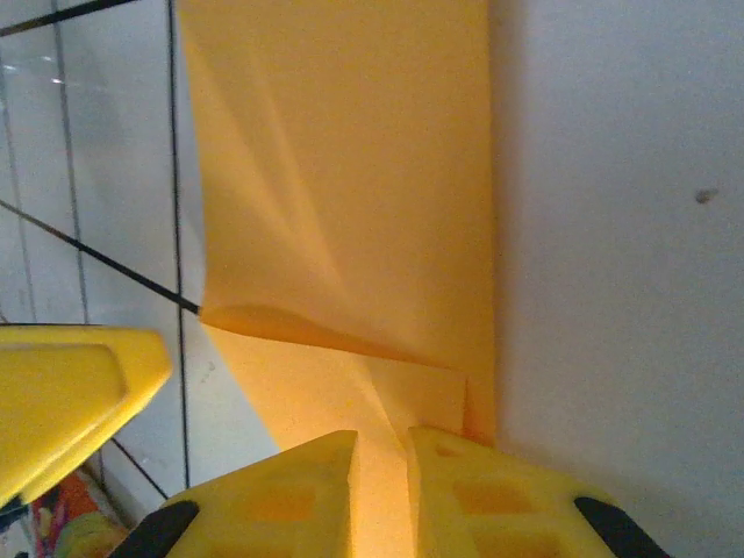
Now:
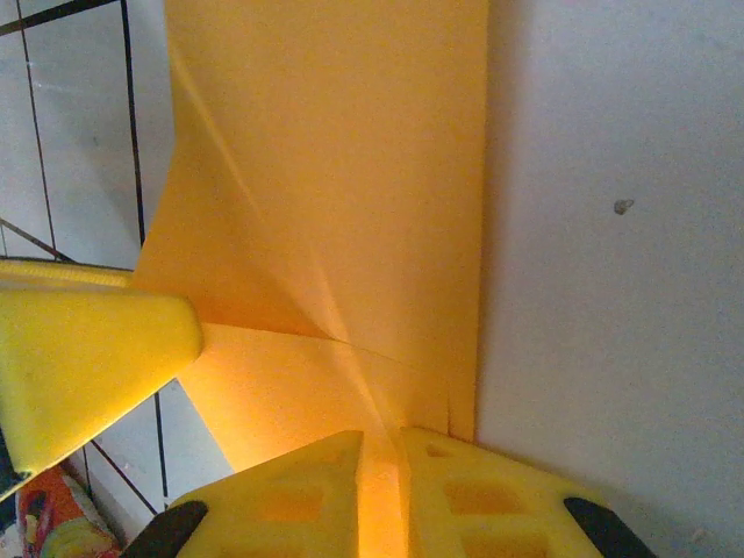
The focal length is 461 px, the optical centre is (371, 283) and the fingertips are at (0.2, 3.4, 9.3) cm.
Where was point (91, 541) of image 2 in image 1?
[105, 535]
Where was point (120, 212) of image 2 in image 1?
[156, 210]
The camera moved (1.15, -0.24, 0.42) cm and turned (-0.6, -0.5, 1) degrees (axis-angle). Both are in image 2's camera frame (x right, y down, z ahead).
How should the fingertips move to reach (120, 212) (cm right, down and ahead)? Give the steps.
Match in image 1: (156, 210)
Lens distortion: small
Without the rotation = (156, 210) rotated by (0.6, 0.5, -1) degrees = (159, 209)
Parallax in x = 159 - 120 = 39 px
Pixels from centre = 159 - 371 = -212 px
Depth = (focal length * move right - pixels from centre * move ahead) / parallax = (461 * 1.15 - (-212) * 0.42) / 39 = (530.15 - (-89.04)) / 39 = 619.19 / 39 = 15.9 cm
Right of the camera ≈ -8.8 cm
Down from the camera ≈ -2.5 cm
Offset = (right, down, depth) - fingertips = (-8.8, -2.5, 15.9) - (0.2, 3.4, 9.3) = (-9.0, -5.9, 6.6) cm
If I closed now, would that point be between the fingertips? no
